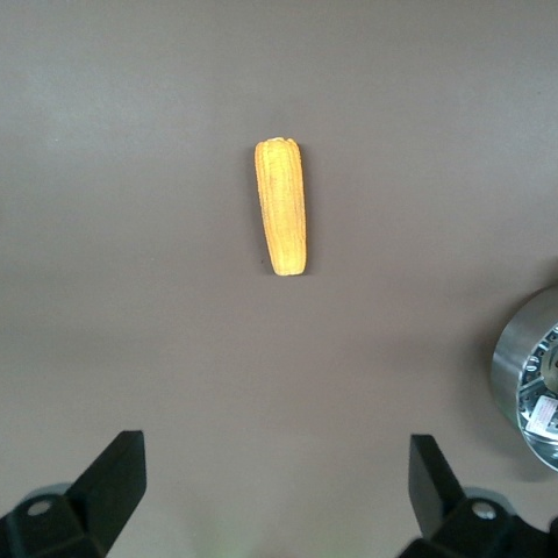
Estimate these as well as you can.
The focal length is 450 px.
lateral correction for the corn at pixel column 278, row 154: left
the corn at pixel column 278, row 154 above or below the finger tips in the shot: above
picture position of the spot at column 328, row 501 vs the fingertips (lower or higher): lower
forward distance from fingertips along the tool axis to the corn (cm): 34.1
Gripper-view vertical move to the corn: up
